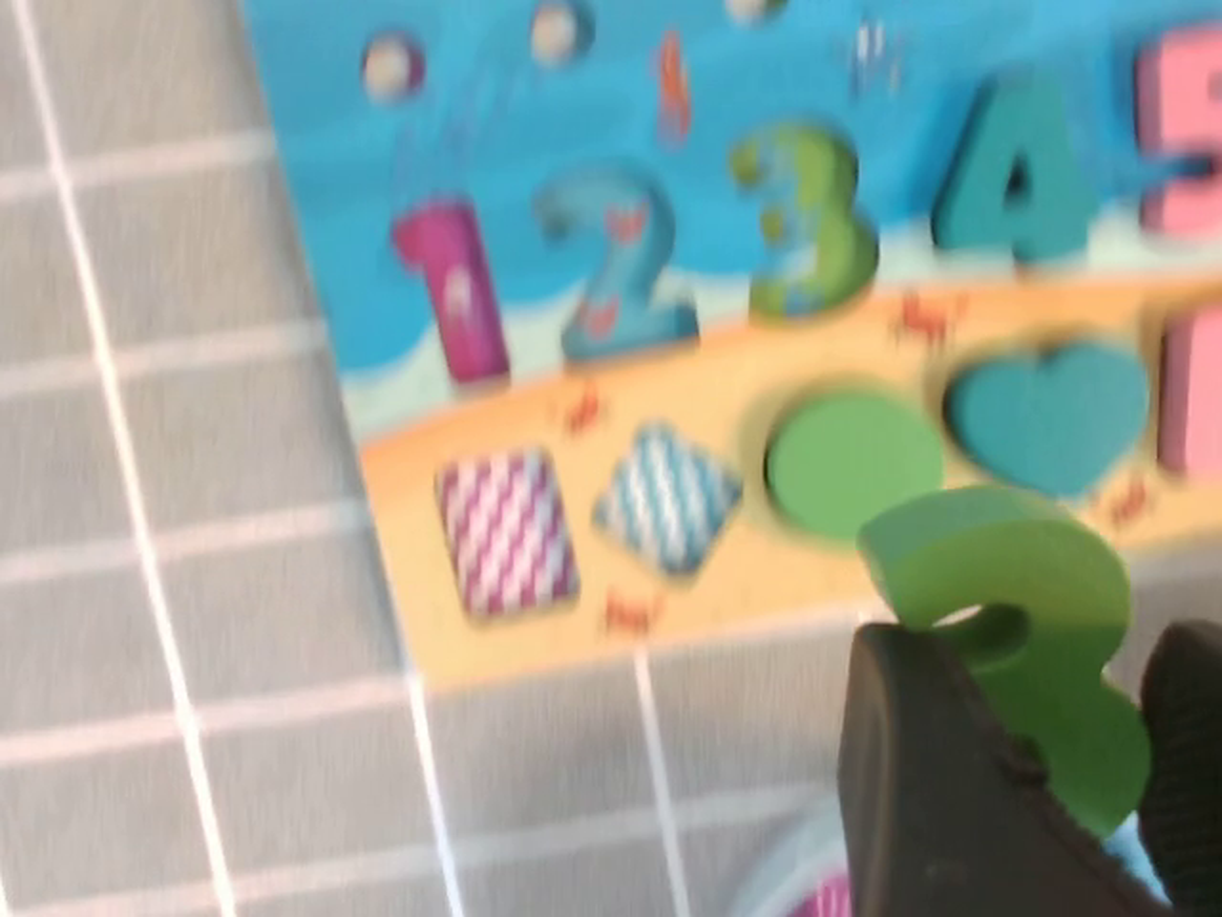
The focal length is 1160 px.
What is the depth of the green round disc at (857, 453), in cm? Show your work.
Actual size ≈ 3.3 cm
Opposite edges: (774, 504), (919, 415)
Size in the image = √((919 - 774)² + (504 - 415)²) = 170 px
Distance = focal length · actual size / size in the image = 1160 · 3.3 / 170 = 22.5 cm
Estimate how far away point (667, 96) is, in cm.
22.6
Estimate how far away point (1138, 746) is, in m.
0.117
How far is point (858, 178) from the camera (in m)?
0.227
